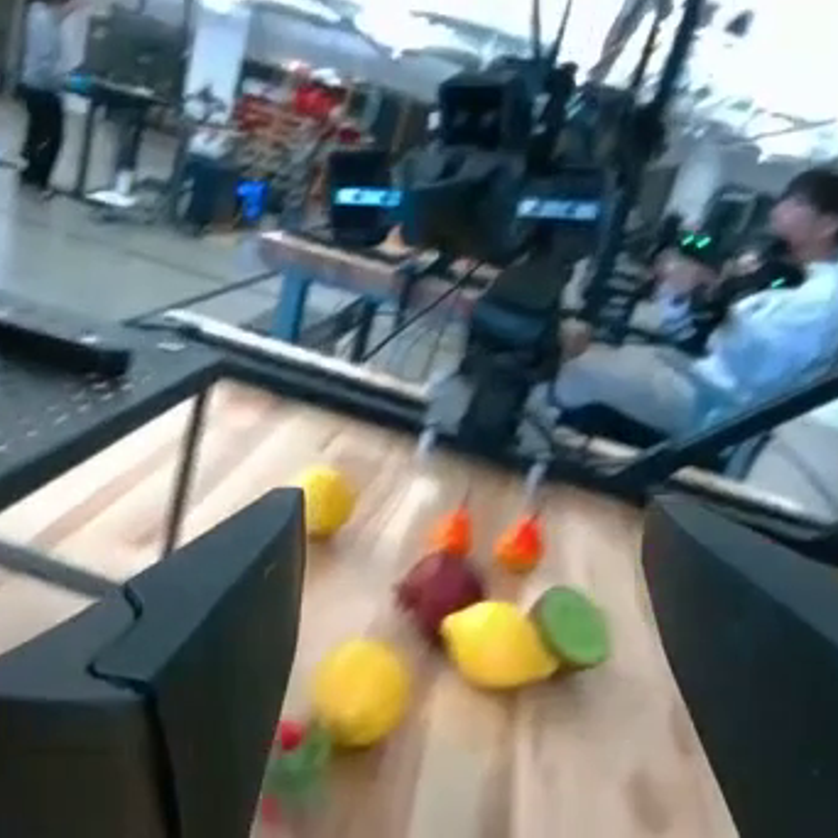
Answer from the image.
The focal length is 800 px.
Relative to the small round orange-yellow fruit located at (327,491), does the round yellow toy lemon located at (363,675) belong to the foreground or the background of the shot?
the foreground
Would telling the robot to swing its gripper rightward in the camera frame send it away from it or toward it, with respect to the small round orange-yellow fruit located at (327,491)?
away from it
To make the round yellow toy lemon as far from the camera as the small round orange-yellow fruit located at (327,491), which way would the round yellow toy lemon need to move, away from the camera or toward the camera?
away from the camera
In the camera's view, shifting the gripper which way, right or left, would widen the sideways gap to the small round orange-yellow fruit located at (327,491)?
right
